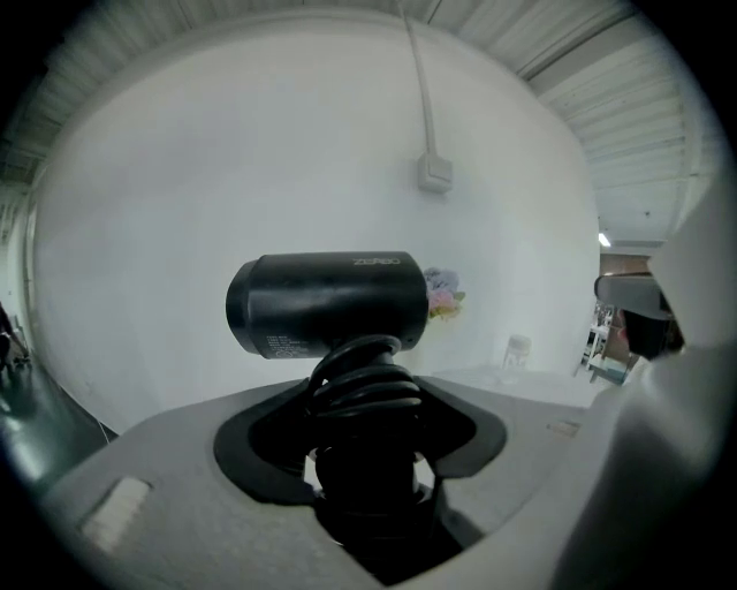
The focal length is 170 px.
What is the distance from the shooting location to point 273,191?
35.4cm

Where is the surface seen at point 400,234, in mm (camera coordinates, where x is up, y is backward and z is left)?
(150, -427, -81)

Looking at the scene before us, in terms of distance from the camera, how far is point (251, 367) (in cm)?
39.6

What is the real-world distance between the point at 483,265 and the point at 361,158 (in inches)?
18.81

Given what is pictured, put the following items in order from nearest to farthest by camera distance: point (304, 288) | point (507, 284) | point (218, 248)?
point (304, 288) < point (218, 248) < point (507, 284)

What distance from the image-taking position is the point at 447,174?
385 mm

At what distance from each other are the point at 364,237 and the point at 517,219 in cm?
59.9

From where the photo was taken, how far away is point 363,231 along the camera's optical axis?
408mm

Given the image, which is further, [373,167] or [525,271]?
[525,271]

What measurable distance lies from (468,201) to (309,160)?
0.466m

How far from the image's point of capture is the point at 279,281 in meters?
0.103

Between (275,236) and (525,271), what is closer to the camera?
(275,236)

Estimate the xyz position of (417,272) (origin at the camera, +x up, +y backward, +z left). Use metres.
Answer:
(0.014, -0.116, -0.033)

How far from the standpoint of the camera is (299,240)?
1.256 feet

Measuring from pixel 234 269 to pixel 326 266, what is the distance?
0.391 meters

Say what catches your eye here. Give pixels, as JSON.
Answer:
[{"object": "black cord", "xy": [362, 385]}]

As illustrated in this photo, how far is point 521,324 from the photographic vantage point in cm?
58.0

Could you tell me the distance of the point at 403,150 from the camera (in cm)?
39.8
